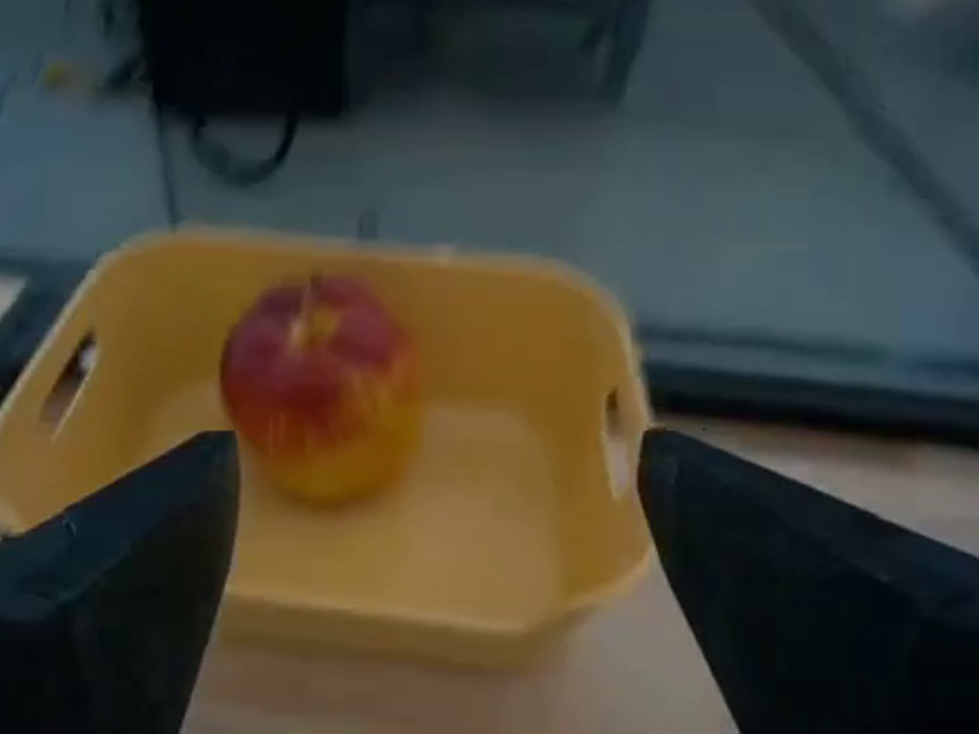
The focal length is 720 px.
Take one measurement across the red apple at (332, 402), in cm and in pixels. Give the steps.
True span ≈ 8.7 cm
Endpoints: (275, 288), (376, 490)
Span in pixels = √((376 - 275)² + (490 - 288)²) = 226 px
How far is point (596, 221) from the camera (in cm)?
196.2
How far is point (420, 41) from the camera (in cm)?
281.1
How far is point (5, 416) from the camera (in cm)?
23.0
